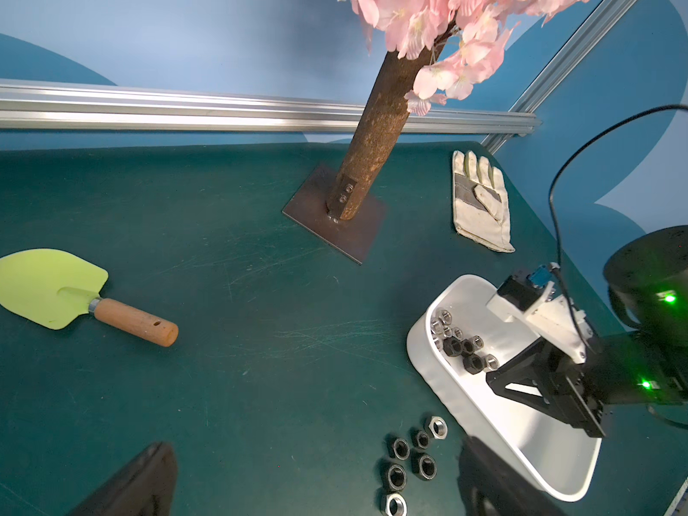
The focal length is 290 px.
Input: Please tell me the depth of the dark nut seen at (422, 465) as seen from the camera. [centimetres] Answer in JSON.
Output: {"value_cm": 32.6}
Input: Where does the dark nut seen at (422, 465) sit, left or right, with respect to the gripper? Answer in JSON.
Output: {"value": "right"}
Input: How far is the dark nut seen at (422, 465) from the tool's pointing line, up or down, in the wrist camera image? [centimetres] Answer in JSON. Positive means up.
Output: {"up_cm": -23.5}
